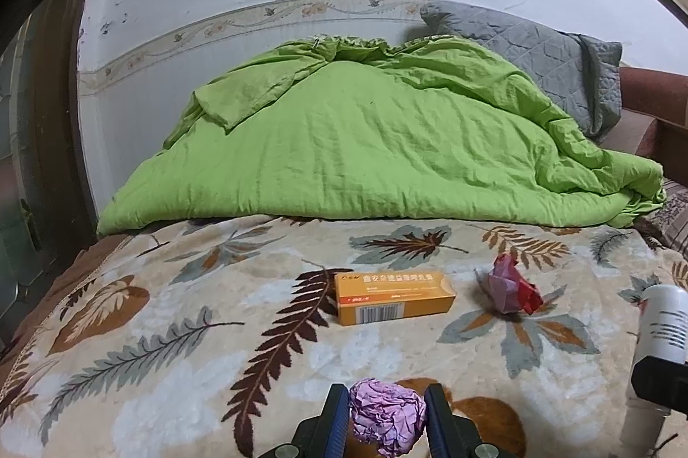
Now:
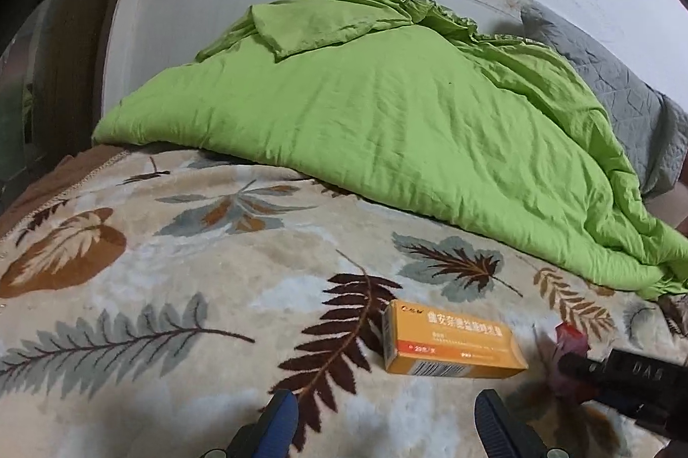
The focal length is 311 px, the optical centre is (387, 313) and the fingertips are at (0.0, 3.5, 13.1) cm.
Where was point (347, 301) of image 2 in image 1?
[310, 288]
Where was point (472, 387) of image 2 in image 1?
[414, 322]
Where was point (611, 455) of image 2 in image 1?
[573, 355]
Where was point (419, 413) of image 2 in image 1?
[366, 346]
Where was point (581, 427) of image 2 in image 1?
[532, 335]
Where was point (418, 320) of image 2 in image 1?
[355, 282]
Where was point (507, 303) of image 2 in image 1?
[451, 260]
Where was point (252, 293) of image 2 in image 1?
[241, 297]
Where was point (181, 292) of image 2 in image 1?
[193, 308]
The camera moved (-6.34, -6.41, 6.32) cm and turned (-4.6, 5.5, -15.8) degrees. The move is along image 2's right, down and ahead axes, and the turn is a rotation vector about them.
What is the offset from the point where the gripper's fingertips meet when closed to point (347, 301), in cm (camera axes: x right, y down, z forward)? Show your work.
In image 1: (310, 288)
Lens distortion: small
Without the rotation = (310, 288) rotated by (4.6, -5.5, 15.8) degrees = (290, 237)
Shift in y = 237 − 301 = -64 px
Pixels from centre = 237 − 313 = -76 px
Depth = (focal length × move down − pixels from centre × move ahead) / shift = (311 × (-6.41) − (-76) × 6.32) / (-64) = (-1993.51 − (-480.32)) / (-64) = -1513.19 / (-64) = 23.6 cm
Right of the camera = (x − centre x) × depth / focal length = (347 − 387) × 23.6 / 311 = -3.0 cm
Down from the camera = (y − centre y) × depth / focal length = (301 − 313) × 23.6 / 311 = -0.9 cm
Offset = (right, down, depth) − fingertips = (-3.0, -0.9, 23.6) − (0.0, 3.5, 13.1) = (-3.0, -4.4, 10.5) cm
Between the fingers? no
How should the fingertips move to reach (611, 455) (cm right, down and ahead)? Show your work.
In image 1: (573, 355)
Lens distortion: too large to triangulate
Depth ≈ 19.3 cm
Right of the camera ≈ 19.1 cm
Down from the camera ≈ 12.2 cm
Offset = (right, down, depth) − fingertips = (19.1, 12.2, 19.3) − (0.0, 3.5, 13.1) = (19.1, 8.7, 6.2) cm
Between the fingers? no
